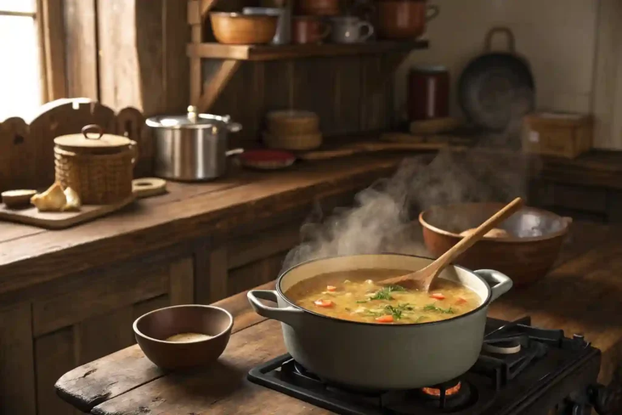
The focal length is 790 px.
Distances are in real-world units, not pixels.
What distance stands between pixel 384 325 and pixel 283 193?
1521 millimetres

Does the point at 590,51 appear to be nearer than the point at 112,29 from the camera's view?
No

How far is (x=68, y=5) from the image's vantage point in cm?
273

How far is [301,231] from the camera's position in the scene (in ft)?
8.88

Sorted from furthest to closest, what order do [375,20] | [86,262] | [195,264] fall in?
[375,20]
[195,264]
[86,262]

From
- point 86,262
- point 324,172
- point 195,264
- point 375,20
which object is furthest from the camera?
point 375,20

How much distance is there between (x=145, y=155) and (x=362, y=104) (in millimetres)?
1318

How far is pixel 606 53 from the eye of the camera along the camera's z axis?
3.29 meters

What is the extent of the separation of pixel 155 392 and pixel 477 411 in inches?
18.4

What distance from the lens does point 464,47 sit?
3678 millimetres

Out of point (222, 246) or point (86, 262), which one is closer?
point (86, 262)

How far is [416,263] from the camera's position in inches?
53.2

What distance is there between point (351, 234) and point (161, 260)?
746mm

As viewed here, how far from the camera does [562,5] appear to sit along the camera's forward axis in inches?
133

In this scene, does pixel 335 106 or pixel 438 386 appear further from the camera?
pixel 335 106

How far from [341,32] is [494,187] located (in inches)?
35.7

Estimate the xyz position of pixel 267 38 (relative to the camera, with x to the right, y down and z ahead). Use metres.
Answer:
(-0.15, -0.59, 2.74)

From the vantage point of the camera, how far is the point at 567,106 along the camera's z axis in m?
3.44

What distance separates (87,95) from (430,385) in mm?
2046

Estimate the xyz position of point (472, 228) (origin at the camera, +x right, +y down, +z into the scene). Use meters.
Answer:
(0.40, 0.05, 1.92)

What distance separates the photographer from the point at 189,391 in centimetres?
117

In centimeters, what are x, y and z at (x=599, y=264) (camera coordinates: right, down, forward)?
(69, 14, 188)

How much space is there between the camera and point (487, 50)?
3602 mm
